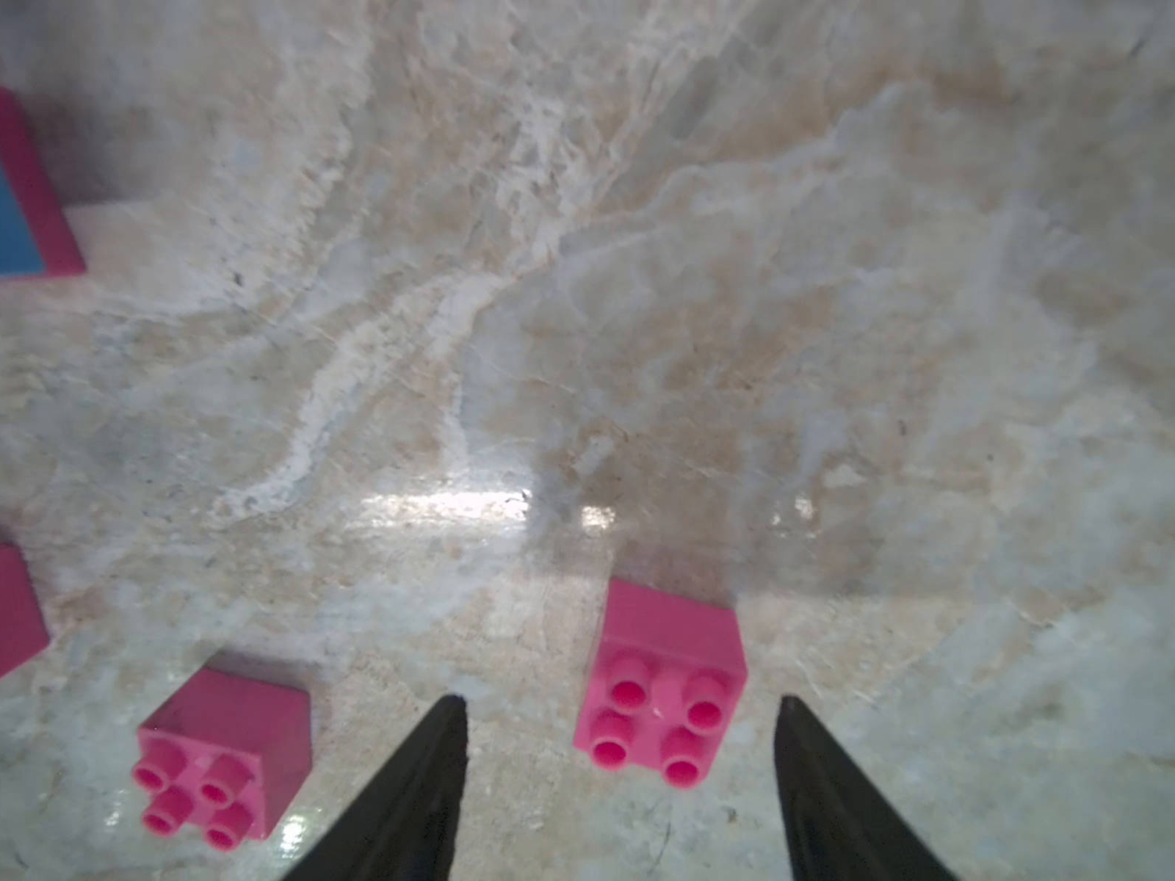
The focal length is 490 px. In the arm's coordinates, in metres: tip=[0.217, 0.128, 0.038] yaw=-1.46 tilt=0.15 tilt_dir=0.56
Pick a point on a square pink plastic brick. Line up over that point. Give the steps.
Square pink plastic brick: at (667, 668)
Spot straight below the gripper: (636, 697)
Gap right in the image ≈ 0.006 m
Gap up in the image ≈ 0.004 m
Image right, in the arm's axes = (cos(yaw), sin(yaw)) = (cos(-1.46), sin(-1.46)) = (0.111, -0.994)
Image up, in the arm's axes = (-sin(yaw), cos(yaw)) = (0.994, 0.111)
Move = gap right × image right + gap up × image up = 0.006 × (0.111, -0.994) + 0.004 × (0.994, 0.111) = (0.005, -0.006) m
New position = tip + move = (0.217, 0.128) + (0.005, -0.006) = (0.222, 0.122) m
Length of the move = √(0.005² + (-0.006)²) = 0.008 m
Lined up before moving (within 0.02 m)? 0.008 < 0.02, so yes
